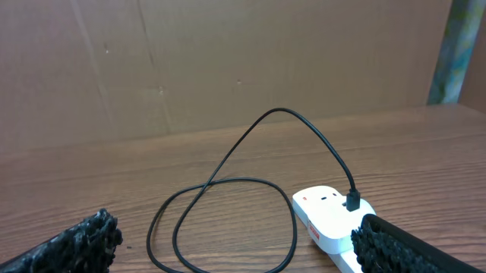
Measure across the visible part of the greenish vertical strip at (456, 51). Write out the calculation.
True size: about 6.9 cm
Edges: (441, 47), (470, 55)
Apparent size = sqrt((470 - 441)^2 + (55 - 47)^2) = 30 px
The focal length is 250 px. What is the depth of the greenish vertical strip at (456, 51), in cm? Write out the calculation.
Distance from the camera = focal length * true size / apparent size = 250 * 6.9 / 30 = 57.5 cm
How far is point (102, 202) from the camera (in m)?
0.415
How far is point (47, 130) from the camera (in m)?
0.637
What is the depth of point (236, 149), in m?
0.530
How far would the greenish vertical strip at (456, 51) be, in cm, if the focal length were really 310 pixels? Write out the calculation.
Distance from the camera = focal length * true size / apparent size = 310 * 6.9 / 30 = 71.3 cm
